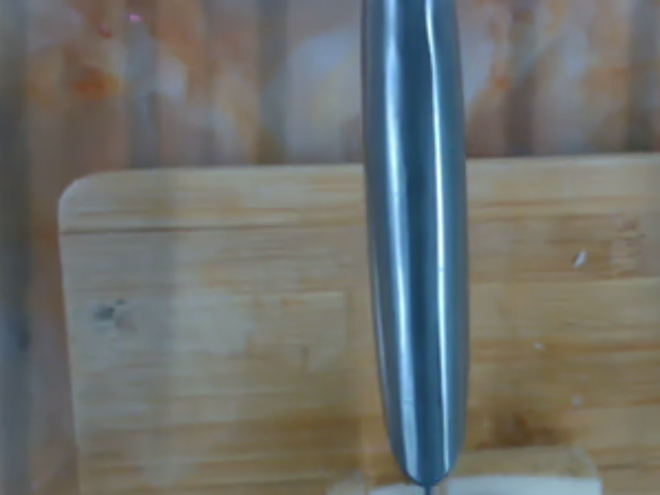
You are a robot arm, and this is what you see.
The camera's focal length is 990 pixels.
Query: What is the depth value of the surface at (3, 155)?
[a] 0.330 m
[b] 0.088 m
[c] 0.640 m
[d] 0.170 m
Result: [a]
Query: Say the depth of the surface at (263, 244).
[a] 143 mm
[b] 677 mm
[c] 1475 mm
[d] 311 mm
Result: [d]
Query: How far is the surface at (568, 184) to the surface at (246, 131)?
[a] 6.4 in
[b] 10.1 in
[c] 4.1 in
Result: [c]
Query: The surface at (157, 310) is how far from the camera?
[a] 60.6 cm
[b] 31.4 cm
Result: [b]
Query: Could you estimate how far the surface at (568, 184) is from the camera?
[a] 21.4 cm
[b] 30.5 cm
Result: [b]
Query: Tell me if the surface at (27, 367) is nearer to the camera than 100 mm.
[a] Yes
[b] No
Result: [b]
